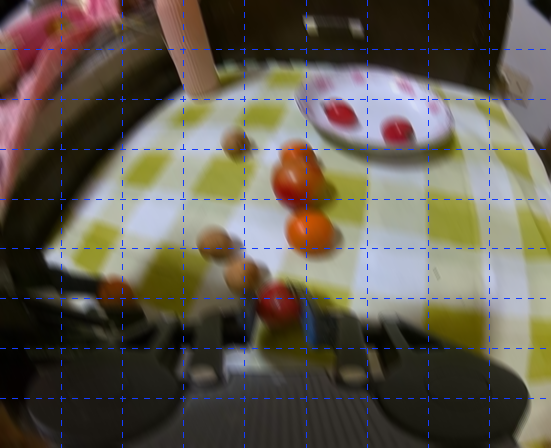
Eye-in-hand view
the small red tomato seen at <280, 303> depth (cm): 13
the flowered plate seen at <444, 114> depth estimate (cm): 22
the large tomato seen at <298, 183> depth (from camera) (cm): 19
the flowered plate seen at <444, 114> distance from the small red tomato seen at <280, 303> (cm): 27
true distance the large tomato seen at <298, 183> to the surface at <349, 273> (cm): 8
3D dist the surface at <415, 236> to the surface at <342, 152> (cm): 12
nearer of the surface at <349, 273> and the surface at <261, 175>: surface at <349, 273>
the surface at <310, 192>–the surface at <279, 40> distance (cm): 34
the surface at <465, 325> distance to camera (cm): 14
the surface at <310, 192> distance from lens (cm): 19
